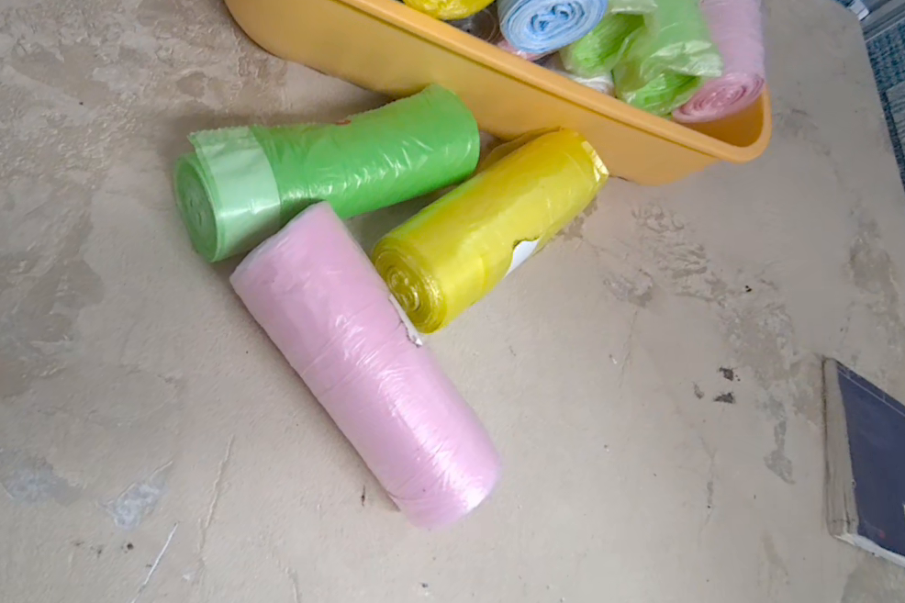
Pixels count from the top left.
Q: Could you tell me the width of the pink roll near (309,284) in centimeters?
A: 4.6 cm
Q: What is the longest dimension of the pink roll near (309,284) in centimeters?
A: 13.0 cm
Q: Tell me the distance between the camera and the pink roll near (309,284). Measure in centimeters.
A: 24.3 cm
